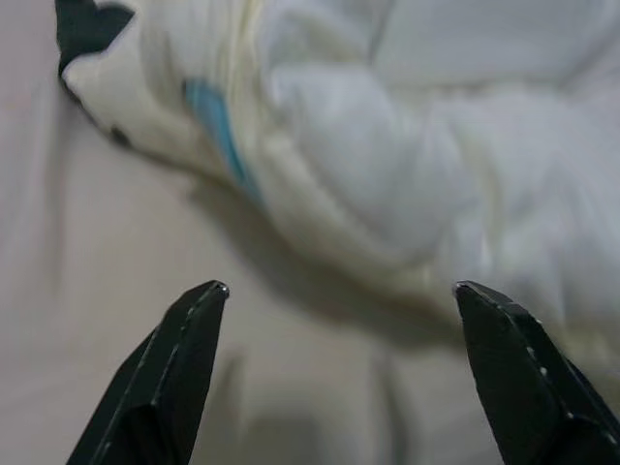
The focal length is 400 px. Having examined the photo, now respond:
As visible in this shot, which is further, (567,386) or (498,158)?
(498,158)

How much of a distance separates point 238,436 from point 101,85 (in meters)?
0.23

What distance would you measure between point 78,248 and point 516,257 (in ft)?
0.75

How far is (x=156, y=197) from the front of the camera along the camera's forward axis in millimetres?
260

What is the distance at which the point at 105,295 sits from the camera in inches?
8.54

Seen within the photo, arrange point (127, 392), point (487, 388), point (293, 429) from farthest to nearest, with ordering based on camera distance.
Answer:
point (293, 429)
point (487, 388)
point (127, 392)

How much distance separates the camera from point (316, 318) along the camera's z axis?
8.68 inches

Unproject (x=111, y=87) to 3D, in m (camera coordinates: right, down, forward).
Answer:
(-0.128, -0.090, 0.252)

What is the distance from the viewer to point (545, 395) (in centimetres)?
7.0

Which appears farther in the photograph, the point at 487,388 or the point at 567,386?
the point at 487,388

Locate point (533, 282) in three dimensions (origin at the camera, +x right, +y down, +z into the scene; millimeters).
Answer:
(76, 18, 136)

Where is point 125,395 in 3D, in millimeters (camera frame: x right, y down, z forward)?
(-32, 29, 68)

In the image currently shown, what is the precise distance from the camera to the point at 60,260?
22.7 centimetres

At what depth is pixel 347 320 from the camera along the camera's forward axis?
0.22 metres

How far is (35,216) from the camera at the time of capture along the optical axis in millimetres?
246

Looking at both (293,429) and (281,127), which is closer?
(281,127)

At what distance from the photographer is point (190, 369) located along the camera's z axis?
0.08 m

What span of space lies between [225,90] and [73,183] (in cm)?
17.8

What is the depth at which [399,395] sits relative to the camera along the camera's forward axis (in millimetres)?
205

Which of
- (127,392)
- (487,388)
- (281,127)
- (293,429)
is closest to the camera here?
(127,392)

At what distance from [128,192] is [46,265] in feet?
0.21

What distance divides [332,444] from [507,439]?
130 millimetres

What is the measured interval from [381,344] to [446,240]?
0.10m
